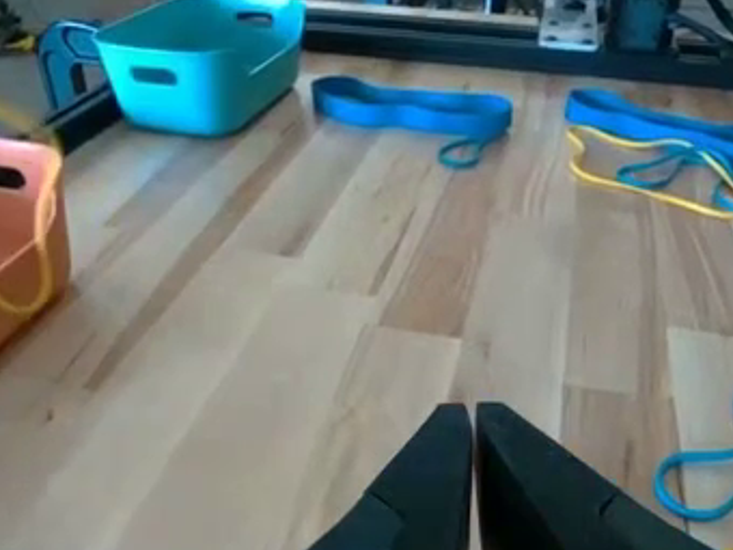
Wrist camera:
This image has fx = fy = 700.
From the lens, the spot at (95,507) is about 230 millimeters away.
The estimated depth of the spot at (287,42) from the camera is 554 millimeters.
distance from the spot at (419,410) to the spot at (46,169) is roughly 196 millimeters
